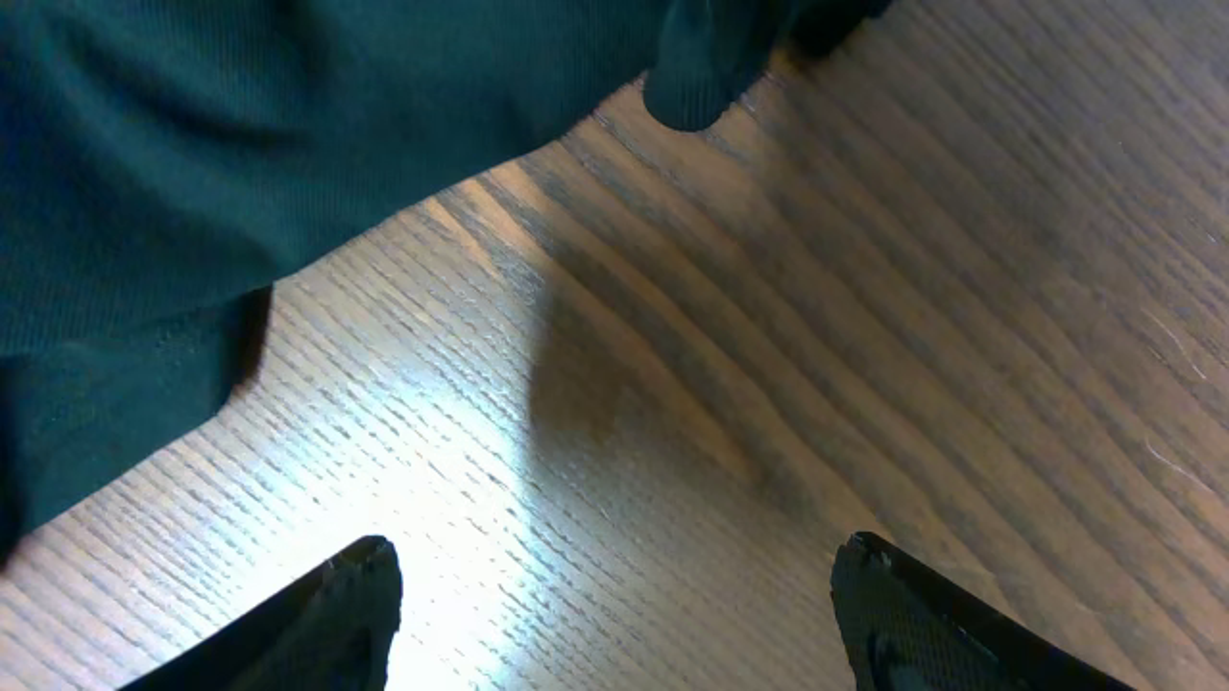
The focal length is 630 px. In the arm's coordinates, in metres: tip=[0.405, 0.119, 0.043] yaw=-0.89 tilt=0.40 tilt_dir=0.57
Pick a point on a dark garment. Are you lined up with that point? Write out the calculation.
Dark garment: pixel (227, 127)
Going straight down, the gripper lands at: (605, 476)
Error right in the image ≈ -0.075 m
Error up in the image ≈ 0.073 m
Image right, in the arm's axes = (cos(yaw), sin(yaw)) = (cos(-0.89), sin(-0.89)) = (0.629, -0.777)
Image up, in the arm's axes = (-sin(yaw), cos(yaw)) = (0.777, 0.629)
Move = error right × image right + error up × image up = -0.075 × (0.629, -0.777) + 0.073 × (0.777, 0.629) = (0.010, 0.104) m
Goal = tip + move = (0.405, 0.119) + (0.010, 0.104) = (0.415, 0.223) m
Length of the move = √(0.010² + 0.104²) = 0.104 m
Lined up (within 0.02 m)? 0.104 ≥ 0.02, so no
